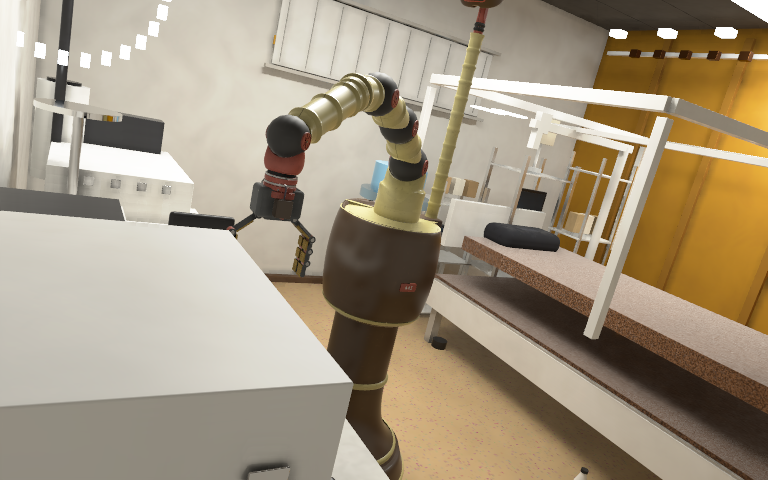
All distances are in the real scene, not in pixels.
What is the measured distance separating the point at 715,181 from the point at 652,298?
1.776 meters

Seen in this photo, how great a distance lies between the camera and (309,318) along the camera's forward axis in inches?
139.69

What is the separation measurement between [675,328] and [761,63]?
2.638 metres

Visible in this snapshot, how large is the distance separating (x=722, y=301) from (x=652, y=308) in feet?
5.754

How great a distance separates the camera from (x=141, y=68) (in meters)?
3.241

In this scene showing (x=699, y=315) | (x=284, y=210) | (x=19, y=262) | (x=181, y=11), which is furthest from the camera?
(x=181, y=11)

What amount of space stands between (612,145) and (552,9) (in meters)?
1.706

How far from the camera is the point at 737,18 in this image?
379.0 centimetres

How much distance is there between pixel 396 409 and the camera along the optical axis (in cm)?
269.6

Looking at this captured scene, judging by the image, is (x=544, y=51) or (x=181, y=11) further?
(x=544, y=51)

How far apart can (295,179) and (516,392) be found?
2579mm

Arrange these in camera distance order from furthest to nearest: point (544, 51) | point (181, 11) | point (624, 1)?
1. point (544, 51)
2. point (624, 1)
3. point (181, 11)

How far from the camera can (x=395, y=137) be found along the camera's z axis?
5.060 feet

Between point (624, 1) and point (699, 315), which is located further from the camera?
point (624, 1)

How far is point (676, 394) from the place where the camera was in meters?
2.505

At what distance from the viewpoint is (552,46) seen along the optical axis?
15.442 feet

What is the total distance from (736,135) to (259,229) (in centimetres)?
296.0

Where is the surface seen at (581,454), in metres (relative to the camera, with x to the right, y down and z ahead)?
(0.991, 1.076, 2.684)

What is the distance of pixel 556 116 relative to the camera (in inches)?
137.48

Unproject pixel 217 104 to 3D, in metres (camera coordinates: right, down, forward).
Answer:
(-1.094, -0.890, 3.515)

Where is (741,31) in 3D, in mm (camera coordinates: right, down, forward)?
(2670, -1557, 3995)

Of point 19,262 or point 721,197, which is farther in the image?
point 721,197

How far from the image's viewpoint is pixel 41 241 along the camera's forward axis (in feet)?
1.686
